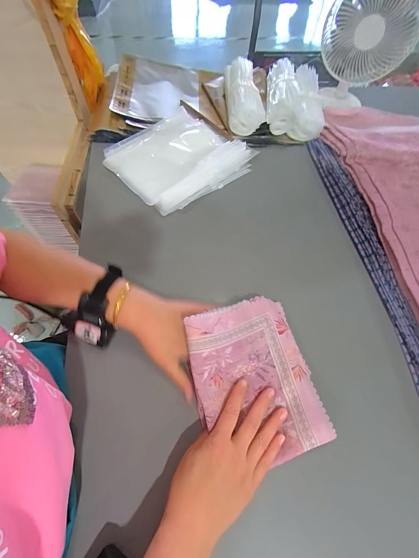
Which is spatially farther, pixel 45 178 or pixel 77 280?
pixel 45 178

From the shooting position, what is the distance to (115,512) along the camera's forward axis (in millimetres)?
297

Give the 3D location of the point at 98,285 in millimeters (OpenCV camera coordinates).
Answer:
(-148, 9, 341)

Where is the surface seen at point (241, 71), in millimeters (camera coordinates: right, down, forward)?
(85, -548, 673)

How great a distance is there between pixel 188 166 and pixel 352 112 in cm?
45.7

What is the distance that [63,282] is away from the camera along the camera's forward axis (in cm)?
32.4

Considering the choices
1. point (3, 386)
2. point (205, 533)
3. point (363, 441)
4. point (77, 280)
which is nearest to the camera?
point (3, 386)

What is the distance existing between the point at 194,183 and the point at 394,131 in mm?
514

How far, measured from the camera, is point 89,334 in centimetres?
35.7

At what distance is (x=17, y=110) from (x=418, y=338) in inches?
37.71

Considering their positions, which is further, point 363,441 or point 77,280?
point 363,441

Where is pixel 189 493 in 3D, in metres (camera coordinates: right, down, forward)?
(-0.022, 0.229, 0.272)

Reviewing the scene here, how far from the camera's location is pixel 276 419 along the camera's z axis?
0.332 m

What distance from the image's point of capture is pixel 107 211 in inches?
20.45

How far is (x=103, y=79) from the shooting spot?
642mm

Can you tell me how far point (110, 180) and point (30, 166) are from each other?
0.411m

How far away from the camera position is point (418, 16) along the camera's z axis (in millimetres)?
475

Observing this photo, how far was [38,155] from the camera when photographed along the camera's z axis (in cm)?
73.2

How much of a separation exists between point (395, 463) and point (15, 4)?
3.369 ft

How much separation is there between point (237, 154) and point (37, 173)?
599 millimetres

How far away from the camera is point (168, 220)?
1.669ft

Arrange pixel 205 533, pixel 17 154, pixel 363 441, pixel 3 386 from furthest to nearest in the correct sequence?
pixel 17 154, pixel 363 441, pixel 205 533, pixel 3 386

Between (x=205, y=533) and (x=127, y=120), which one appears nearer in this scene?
(x=205, y=533)
